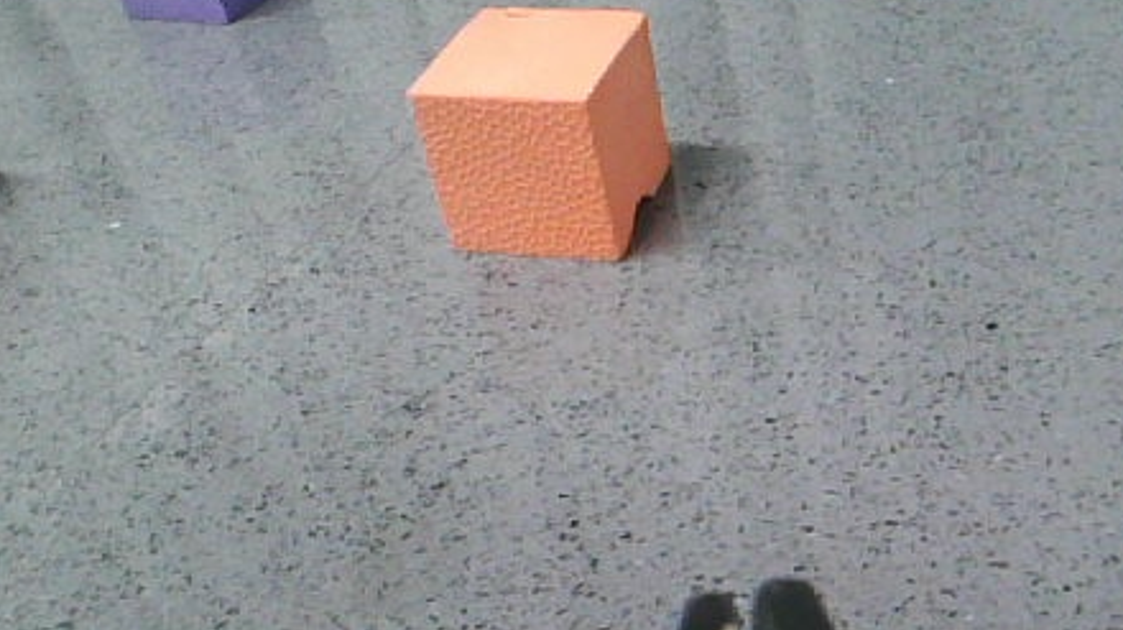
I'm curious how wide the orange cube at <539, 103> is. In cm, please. 8.5 centimetres
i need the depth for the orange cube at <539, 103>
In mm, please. 377 millimetres
